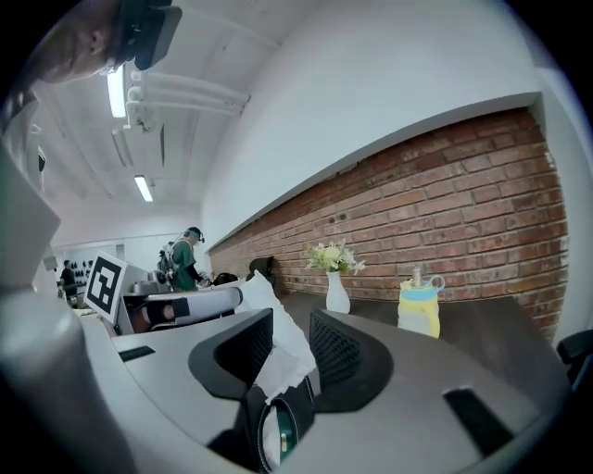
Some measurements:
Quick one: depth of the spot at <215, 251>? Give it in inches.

128.1 inches

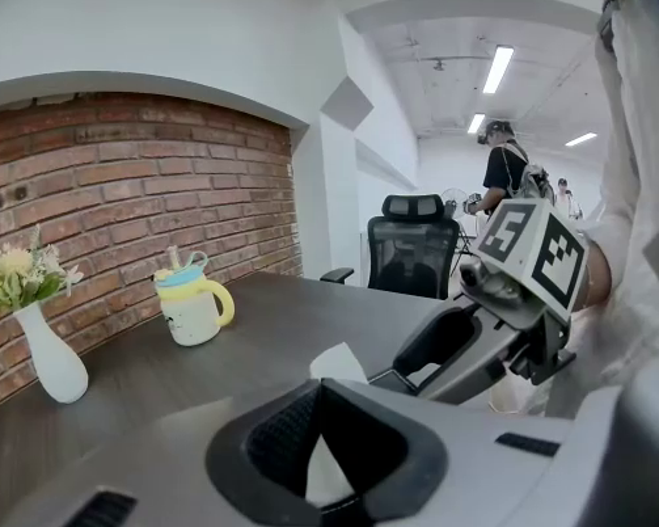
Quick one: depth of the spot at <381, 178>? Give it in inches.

100.3 inches

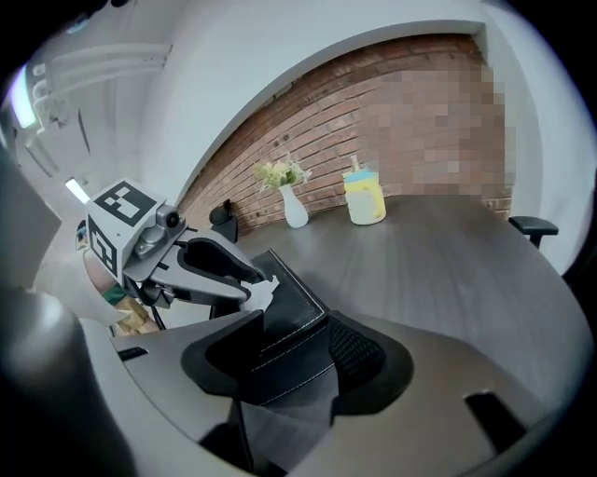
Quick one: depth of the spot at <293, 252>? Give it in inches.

17.9 inches

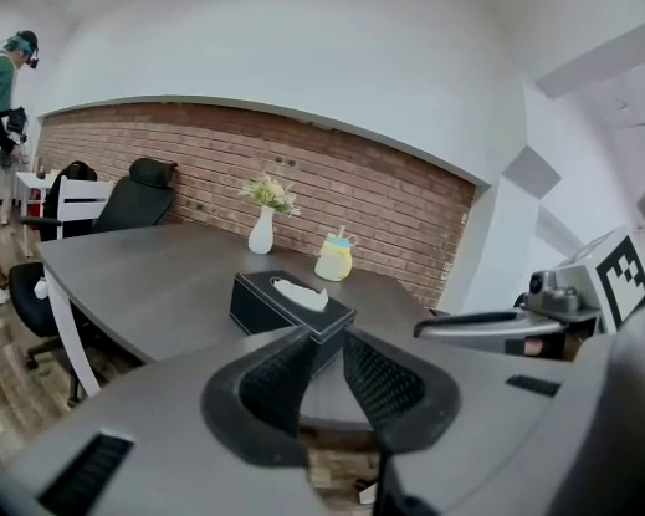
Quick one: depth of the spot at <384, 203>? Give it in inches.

36.9 inches

